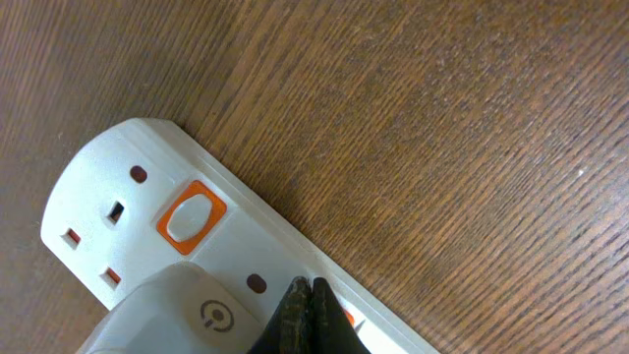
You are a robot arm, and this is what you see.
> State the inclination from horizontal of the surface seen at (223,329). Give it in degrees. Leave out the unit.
89
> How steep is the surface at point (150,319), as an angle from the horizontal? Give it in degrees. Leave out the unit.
32
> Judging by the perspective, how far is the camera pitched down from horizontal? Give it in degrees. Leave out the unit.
73
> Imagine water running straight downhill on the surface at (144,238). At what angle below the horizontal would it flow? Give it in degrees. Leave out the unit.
3
